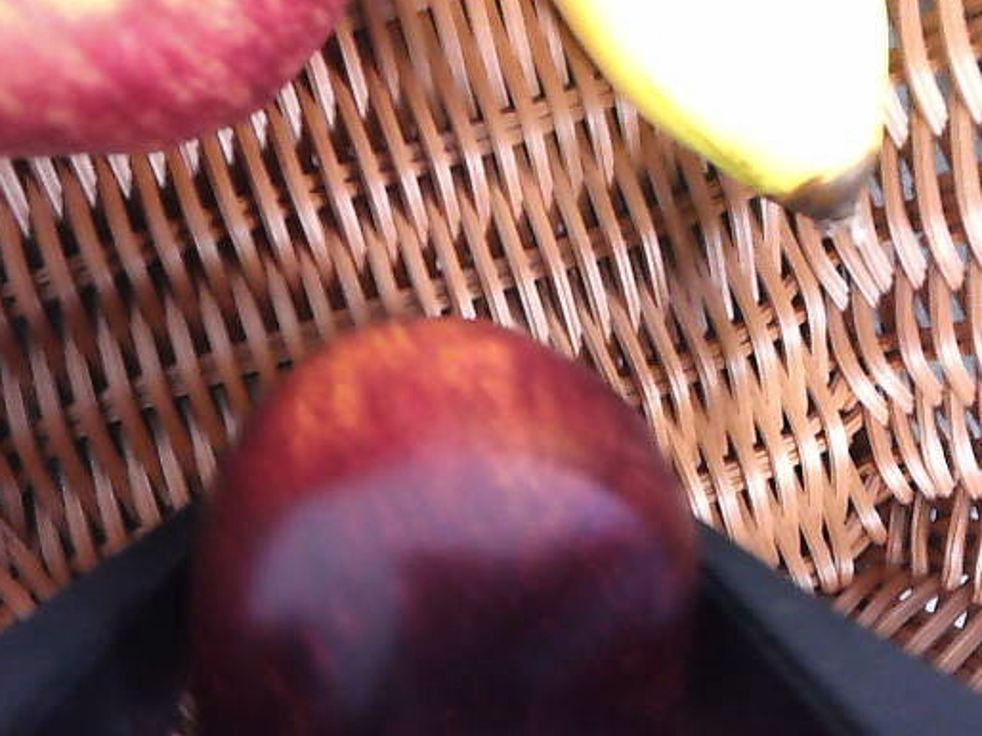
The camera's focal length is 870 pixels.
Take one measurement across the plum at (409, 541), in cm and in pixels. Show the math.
Physical size ≈ 5.0 cm
Edge pixels: (201, 541), (696, 541)
Size in the image = 696 − 201 = 495 px
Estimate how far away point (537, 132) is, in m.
0.135
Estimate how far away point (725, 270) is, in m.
0.141
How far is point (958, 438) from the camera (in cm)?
13.2
